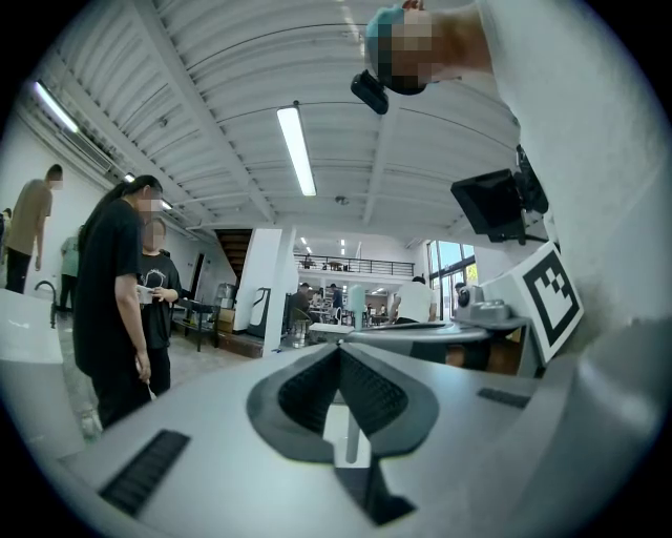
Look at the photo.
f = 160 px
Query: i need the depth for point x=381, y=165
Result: 148.8 centimetres
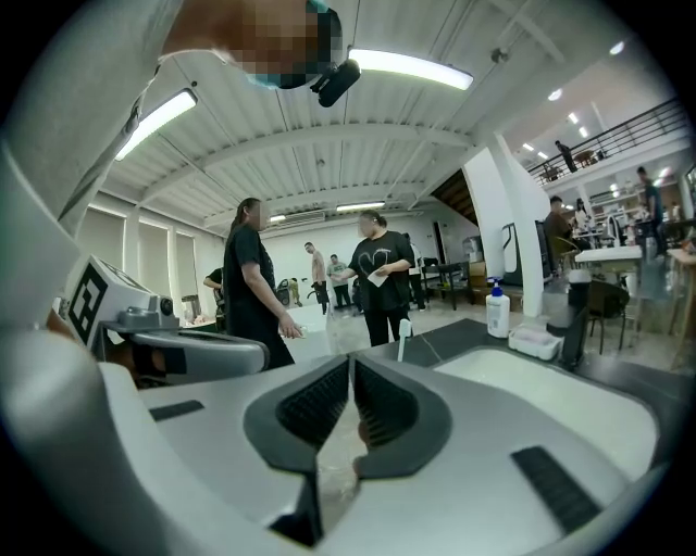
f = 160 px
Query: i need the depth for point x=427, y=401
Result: 5.1 centimetres
